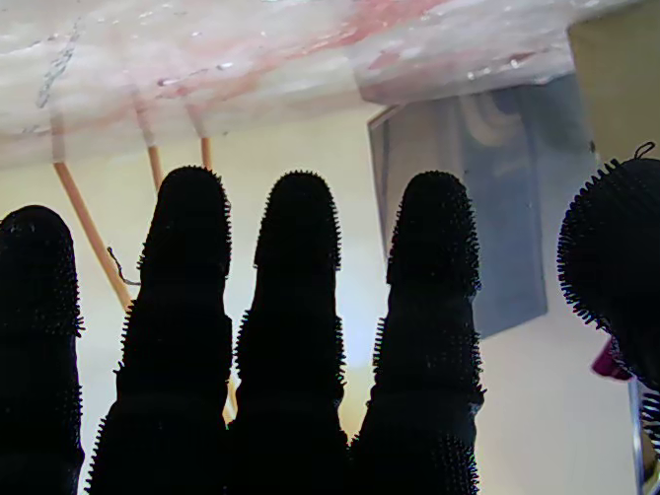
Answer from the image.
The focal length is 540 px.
**What's the depth to the surface at 364,0?**
9.1 in

**Tell me the distance between the camera and the surface at 29,7.**
5.9 in

**I want the one farther from the camera, the surface at 541,470 or the surface at 357,317.**
the surface at 541,470

**Range to the surface at 172,103?**
13.4 in

